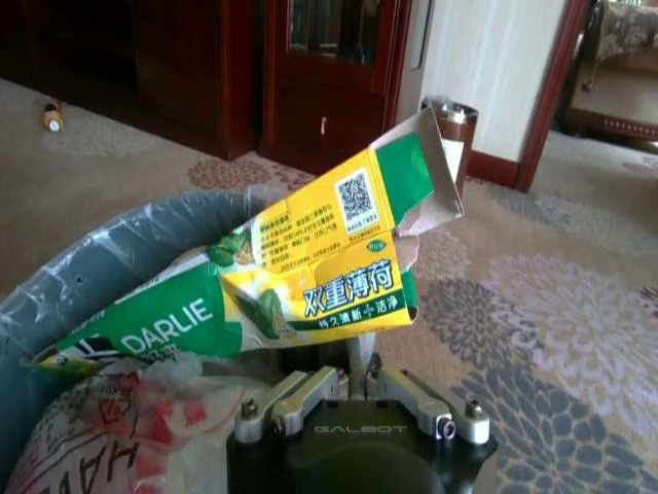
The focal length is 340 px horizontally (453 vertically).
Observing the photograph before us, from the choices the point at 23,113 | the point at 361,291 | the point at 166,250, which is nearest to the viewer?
the point at 361,291

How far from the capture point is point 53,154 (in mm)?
1222

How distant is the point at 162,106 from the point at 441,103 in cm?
119.2

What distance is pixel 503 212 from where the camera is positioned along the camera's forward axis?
1.346m

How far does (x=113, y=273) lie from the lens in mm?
224

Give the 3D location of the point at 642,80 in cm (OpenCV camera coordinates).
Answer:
(232.9, -97.3, 251.7)

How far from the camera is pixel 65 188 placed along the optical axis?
104.5 cm

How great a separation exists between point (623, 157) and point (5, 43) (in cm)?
390.0

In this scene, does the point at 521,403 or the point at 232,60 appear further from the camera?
the point at 232,60

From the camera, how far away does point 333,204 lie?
0.529ft

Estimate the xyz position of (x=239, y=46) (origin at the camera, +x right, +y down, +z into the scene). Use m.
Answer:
(-0.372, -0.609, 1.313)

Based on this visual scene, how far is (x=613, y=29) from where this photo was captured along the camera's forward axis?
2.472m

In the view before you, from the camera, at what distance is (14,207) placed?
93.1 centimetres

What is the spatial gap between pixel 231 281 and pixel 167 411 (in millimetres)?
55

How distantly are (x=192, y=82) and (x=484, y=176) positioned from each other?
1.354m

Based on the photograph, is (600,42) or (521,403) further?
(600,42)

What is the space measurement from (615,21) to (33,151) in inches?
140.30

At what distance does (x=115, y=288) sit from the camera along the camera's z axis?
22.6cm

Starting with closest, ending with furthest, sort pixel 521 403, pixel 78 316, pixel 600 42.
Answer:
pixel 78 316, pixel 521 403, pixel 600 42

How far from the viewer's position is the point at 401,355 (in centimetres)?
70.1

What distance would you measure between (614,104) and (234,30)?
2917 millimetres

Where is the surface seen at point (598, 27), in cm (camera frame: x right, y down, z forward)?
(199.1, -126.8, 249.6)

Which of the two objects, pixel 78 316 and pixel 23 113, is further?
pixel 23 113
